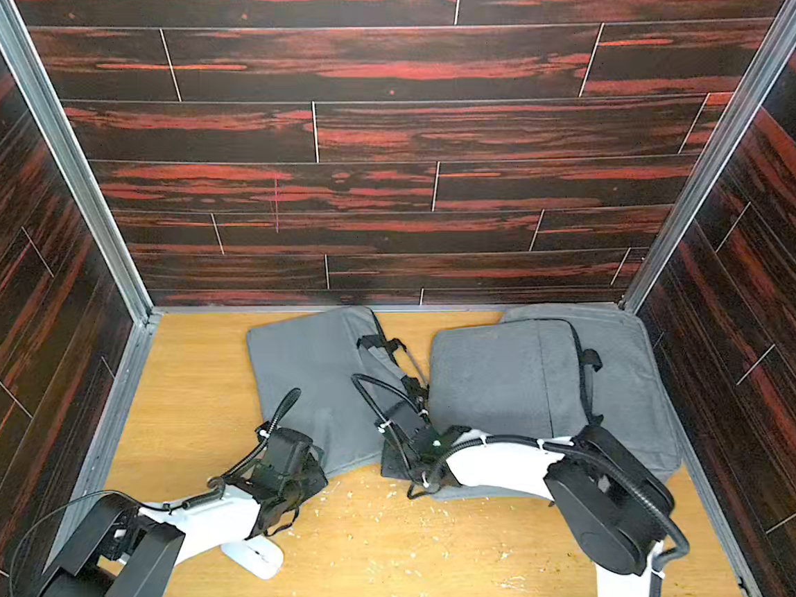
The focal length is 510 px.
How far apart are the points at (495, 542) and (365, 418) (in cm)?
32.4
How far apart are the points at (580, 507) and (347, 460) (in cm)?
50.7
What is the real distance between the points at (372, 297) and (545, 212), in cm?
42.5
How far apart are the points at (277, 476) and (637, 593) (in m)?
0.462
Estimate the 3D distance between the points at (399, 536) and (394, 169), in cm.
67.0
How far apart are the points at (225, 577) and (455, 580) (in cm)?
37.8
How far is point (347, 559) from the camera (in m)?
0.856
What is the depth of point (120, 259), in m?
1.105
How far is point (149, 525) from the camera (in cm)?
49.2
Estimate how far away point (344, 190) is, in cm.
98.4
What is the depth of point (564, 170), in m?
0.968
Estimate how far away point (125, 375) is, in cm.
115.9
